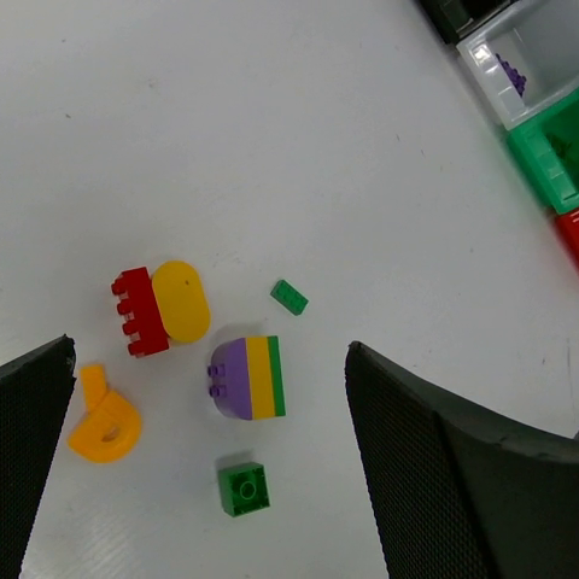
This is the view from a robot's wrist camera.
After a horizontal flip of this photo, the red lego @ (x=133, y=286) would be on which side of the gripper: right or left? Answer: right
If the gripper must avoid moving toward the red lego @ (x=133, y=286), should it shift left or right in the camera image? Answer: right
Sweeping your gaze up the frame from its lower edge, which would you notice first, the red lego @ (x=133, y=286) or the green brick @ (x=243, y=483)? Answer: the green brick
If the gripper ignored the item closer to the image's bottom edge, which of the green brick @ (x=243, y=483) or the red lego @ (x=133, y=286) would it pick? Answer: the red lego
